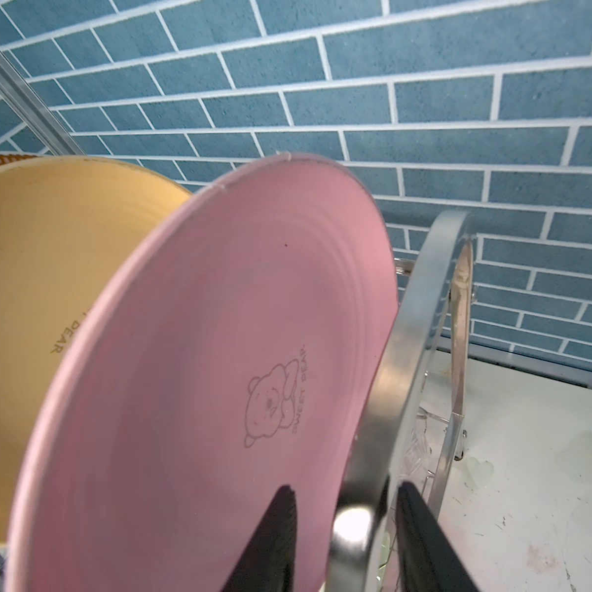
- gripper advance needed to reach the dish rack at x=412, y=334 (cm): 3
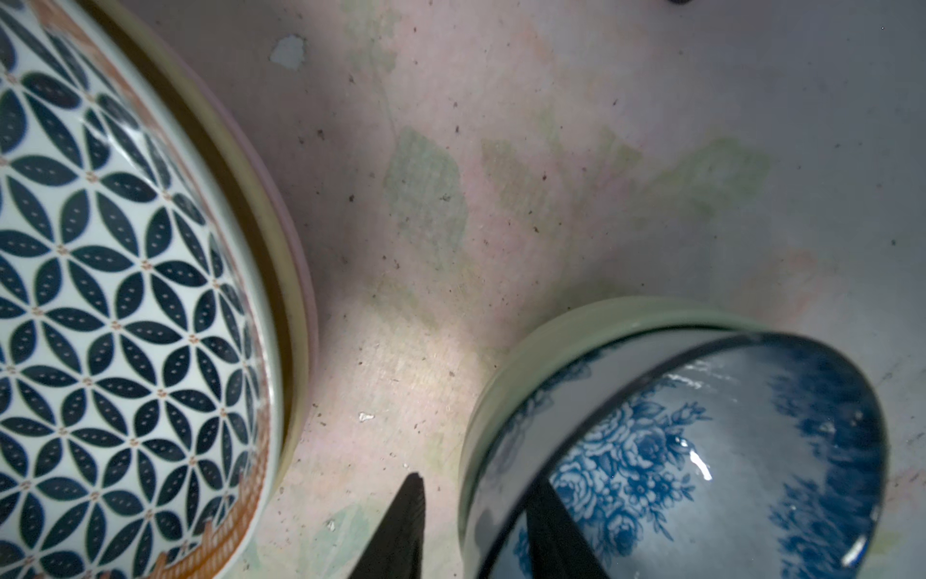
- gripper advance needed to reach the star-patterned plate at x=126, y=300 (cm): 4
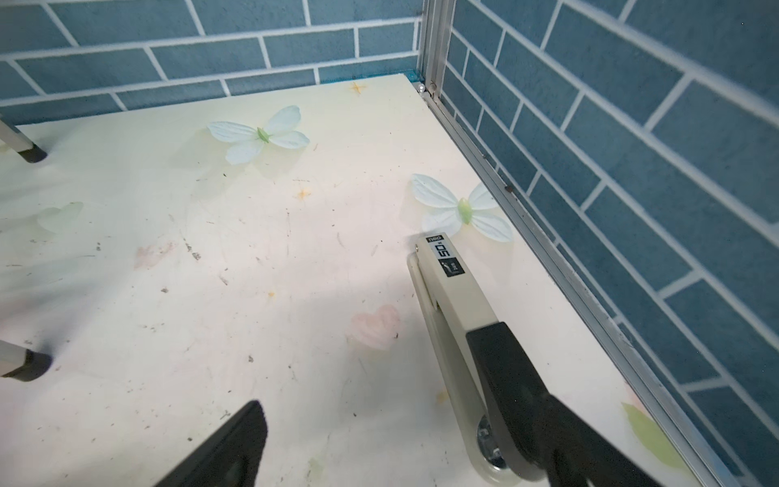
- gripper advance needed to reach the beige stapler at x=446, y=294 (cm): 8
